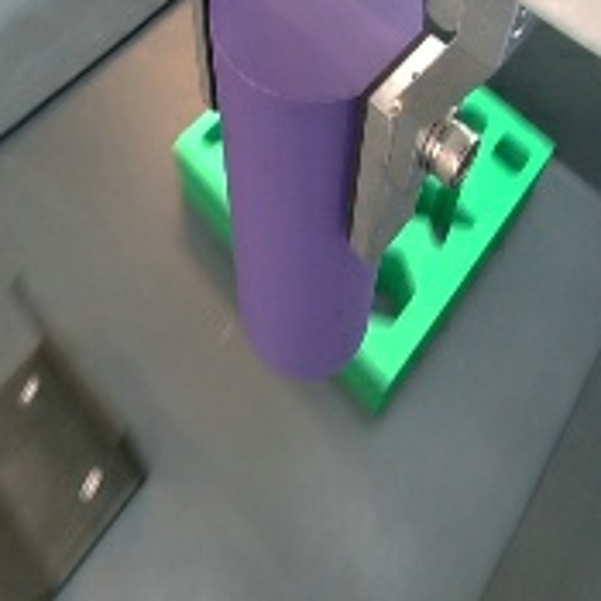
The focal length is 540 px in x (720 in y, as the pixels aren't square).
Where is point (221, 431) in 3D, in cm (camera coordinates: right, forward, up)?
(-5.9, 40.5, -7.3)

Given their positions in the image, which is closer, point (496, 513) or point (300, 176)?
point (300, 176)

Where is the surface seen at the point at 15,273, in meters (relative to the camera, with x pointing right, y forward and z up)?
(-0.242, 0.442, 0.017)

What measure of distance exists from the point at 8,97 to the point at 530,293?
494 millimetres

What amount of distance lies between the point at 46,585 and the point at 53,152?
0.291 m

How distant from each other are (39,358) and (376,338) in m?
0.257

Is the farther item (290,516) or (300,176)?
(290,516)

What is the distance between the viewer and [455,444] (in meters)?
0.412

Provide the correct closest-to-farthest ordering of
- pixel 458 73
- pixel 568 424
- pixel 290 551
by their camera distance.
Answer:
pixel 458 73 → pixel 290 551 → pixel 568 424

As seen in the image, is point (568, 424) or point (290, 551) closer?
point (290, 551)

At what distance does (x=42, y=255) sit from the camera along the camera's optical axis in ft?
1.475

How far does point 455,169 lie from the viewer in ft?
0.347

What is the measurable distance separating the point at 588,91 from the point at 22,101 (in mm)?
523

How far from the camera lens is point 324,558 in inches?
14.85

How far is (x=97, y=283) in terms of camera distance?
1.454 feet

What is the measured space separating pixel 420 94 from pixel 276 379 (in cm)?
32.9

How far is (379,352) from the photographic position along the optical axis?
379 mm

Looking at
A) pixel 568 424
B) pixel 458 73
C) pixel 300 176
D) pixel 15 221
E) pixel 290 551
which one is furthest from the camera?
pixel 15 221

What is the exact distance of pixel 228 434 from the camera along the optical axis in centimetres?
40.4

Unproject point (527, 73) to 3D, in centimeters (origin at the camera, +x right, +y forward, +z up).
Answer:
(21.2, 50.0, 16.0)

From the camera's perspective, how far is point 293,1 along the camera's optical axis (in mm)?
123

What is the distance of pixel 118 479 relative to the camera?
38.0 cm

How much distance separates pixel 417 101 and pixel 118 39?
20.40 inches
